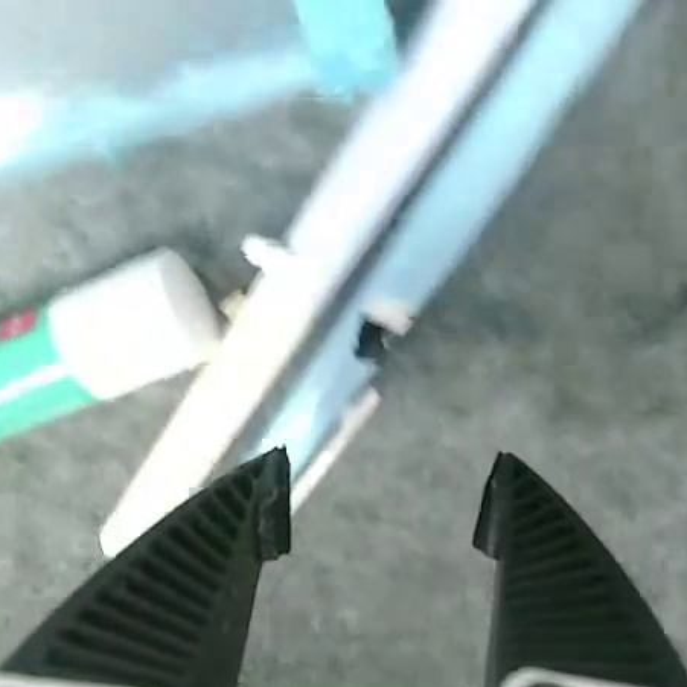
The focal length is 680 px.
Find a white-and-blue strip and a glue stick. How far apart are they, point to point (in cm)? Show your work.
White-and-blue strip: pixel (305, 303), depth ≈ 11.9 cm
Glue stick: pixel (15, 375), depth ≈ 12.1 cm
Difference across the image ≈ 5.2 cm
Depth difference = 12.1 - 11.9 = 0.2 cm
Distance = √(difference across the image² + depth difference²) = √(5.2² + 0.2²) = 5.2 cm
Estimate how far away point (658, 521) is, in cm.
15.1
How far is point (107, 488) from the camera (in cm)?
15.4
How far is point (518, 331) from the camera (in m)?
0.13
